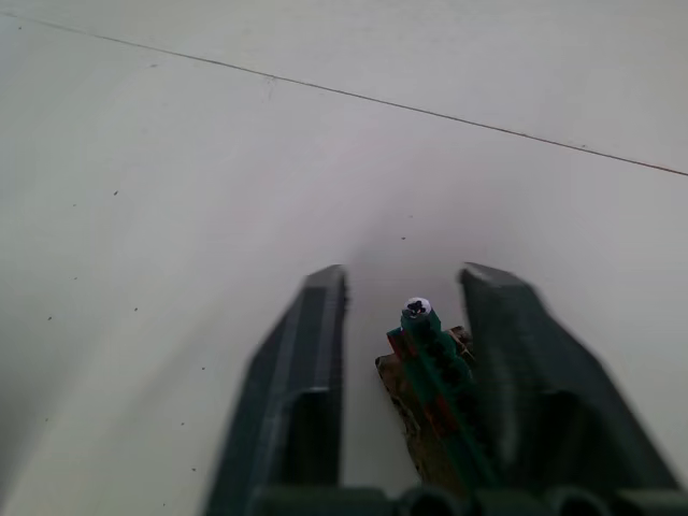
**Question:** Estimate the camera's range to the surface at (333,300).
**Answer:** roughly 8.1 centimetres

**Question:** Say the depth of the surface at (24,471).
**Answer:** roughly 10.7 centimetres

**Question:** How far from the camera would you say the surface at (120,43) is?
**Answer:** roughly 24.1 centimetres

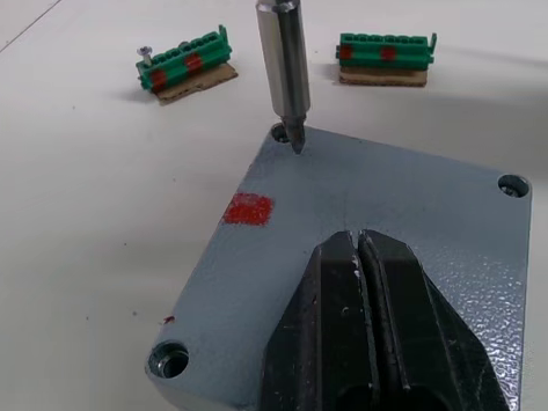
**Question:** Estimate the camera's range to the surface at (139,140).
**Answer:** roughly 20.9 centimetres

**Question:** Say the depth of the surface at (414,211).
**Answer:** roughly 10.7 centimetres

**Question:** How far from the camera would you say the surface at (440,283) is?
**Answer:** roughly 9.5 centimetres

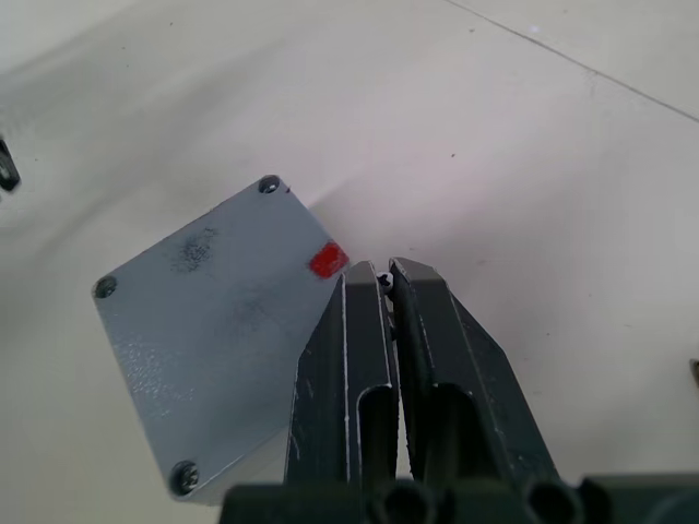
**Question:** Estimate the camera's range to the surface at (493,495).
**Answer:** roughly 5.0 centimetres

**Question:** Say the depth of the surface at (478,205).
**Answer:** roughly 18.5 centimetres

**Question:** How far from the camera would you say the surface at (168,97) is?
**Answer:** roughly 27.1 centimetres

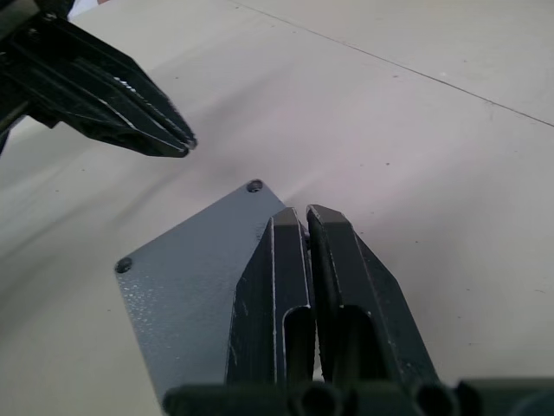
**Question:** Estimate the camera's range to the surface at (393,302).
**Answer:** roughly 6.4 centimetres

**Question:** Say the depth of the surface at (166,176).
**Answer:** roughly 25.9 centimetres

**Question:** How far from the camera would you say the surface at (108,141) is?
**Answer:** roughly 12.5 centimetres

